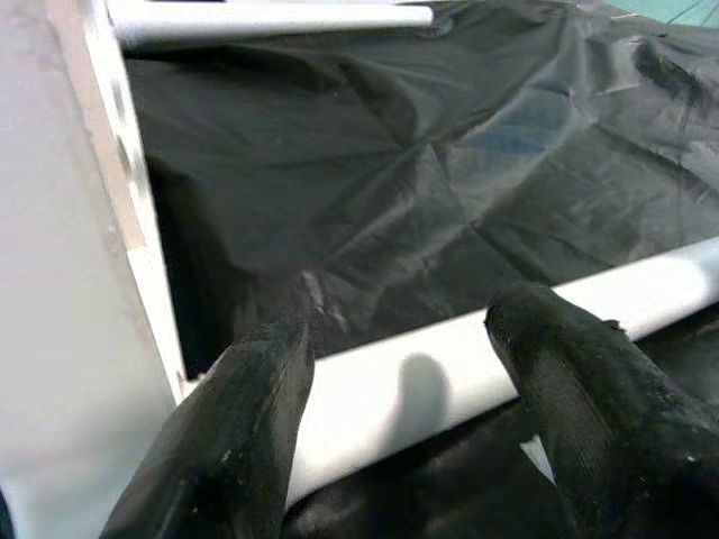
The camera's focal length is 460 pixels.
Query: How far into the scene is the leg at [417, 382], counting from the camera, in m? Use a full sentence.
Result: The camera is separated from the leg at [417, 382] by 0.138 m.
Query: What distance is pixel [702, 264] from the camera at, in m? Use a full sentence.
Result: From the lens, pixel [702, 264] is about 0.203 m away.
Query: If I drew a straight line from pixel [389, 149] to the leg at [417, 382], how long would it be, in m? Use a full sentence.
Result: Measured in 3D, the distance from pixel [389, 149] to the leg at [417, 382] is 0.210 m.
Query: Compare the depth of pixel [353, 152] and pixel [193, 286]; which is closer to the camera? Use a full sentence.
Result: Looking at pixel [353, 152] and pixel [193, 286], what sits nearer the lens is pixel [193, 286].
Query: Give an estimate of the distance between pixel [193, 286] and pixel [65, 263]. Use m. Use a full sentence.
Result: The actual distance between pixel [193, 286] and pixel [65, 263] is close to 0.132 m.
